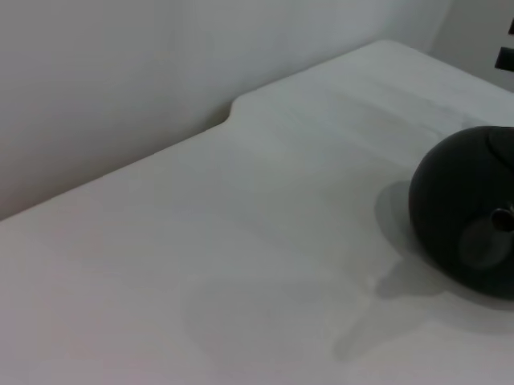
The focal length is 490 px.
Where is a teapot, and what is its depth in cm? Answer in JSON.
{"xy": [466, 208], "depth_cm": 30.7}
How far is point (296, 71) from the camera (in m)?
0.563
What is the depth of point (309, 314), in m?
0.297
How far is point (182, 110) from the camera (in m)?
0.429
